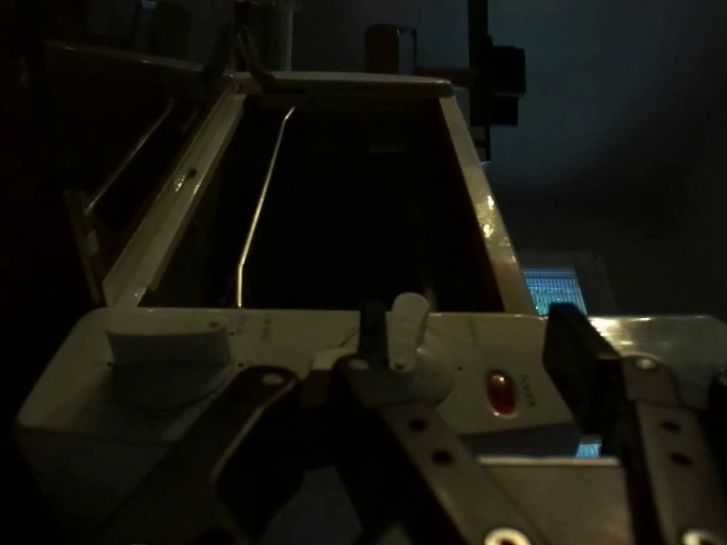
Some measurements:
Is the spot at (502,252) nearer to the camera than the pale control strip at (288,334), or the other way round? the pale control strip at (288,334)
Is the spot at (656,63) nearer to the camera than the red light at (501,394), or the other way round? the red light at (501,394)
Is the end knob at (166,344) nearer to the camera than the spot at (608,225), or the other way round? the end knob at (166,344)
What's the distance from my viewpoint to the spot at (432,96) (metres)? 0.447 metres
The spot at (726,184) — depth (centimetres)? 241.6 centimetres
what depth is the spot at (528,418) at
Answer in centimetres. 17.4 centimetres
